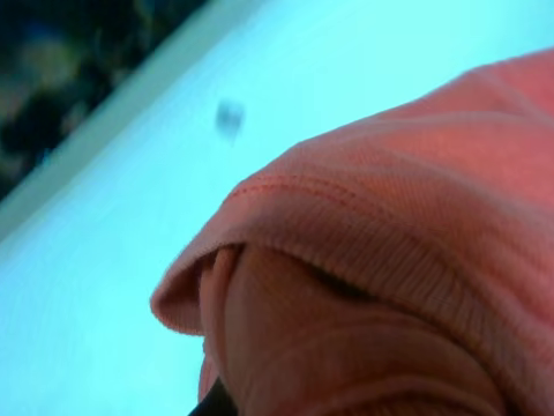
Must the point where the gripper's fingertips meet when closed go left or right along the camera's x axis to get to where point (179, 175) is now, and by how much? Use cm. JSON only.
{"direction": "left", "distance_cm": 8.0}

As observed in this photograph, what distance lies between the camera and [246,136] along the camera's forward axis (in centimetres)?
27.6

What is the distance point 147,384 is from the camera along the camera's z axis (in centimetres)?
45.4

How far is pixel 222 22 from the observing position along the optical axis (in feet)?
0.794

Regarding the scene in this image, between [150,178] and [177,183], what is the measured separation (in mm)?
20

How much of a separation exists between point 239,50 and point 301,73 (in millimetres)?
43

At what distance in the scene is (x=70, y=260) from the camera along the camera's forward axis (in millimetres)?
341

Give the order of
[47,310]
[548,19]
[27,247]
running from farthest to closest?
1. [47,310]
2. [27,247]
3. [548,19]

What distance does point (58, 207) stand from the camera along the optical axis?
30.9cm

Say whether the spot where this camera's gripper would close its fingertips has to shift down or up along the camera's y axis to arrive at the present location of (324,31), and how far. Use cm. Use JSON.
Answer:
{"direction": "up", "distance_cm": 14.7}

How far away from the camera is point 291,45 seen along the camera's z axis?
0.790 ft

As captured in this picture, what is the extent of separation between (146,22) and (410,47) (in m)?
0.190

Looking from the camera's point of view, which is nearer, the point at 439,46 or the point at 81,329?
the point at 439,46

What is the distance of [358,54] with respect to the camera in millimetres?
244

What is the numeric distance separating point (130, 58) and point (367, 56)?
178 millimetres

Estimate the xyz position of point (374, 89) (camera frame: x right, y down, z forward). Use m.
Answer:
(0.068, -0.082, 0.257)

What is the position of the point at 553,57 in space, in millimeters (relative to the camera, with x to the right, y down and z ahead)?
(190, -103, 243)

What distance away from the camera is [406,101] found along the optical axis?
26.1cm

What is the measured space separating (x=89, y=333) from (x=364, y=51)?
1.232 feet

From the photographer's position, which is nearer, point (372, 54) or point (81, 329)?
point (372, 54)

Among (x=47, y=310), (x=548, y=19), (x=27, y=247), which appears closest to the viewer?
(x=548, y=19)

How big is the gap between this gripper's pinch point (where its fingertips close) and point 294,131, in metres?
0.201

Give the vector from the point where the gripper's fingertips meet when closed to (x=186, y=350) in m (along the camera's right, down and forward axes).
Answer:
(-0.104, 0.122, 0.323)

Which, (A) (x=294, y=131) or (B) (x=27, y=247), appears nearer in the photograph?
(A) (x=294, y=131)

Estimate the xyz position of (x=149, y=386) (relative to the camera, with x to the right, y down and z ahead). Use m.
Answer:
(-0.152, 0.213, 0.455)

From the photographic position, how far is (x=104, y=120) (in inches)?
11.28

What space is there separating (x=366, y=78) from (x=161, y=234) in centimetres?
20.8
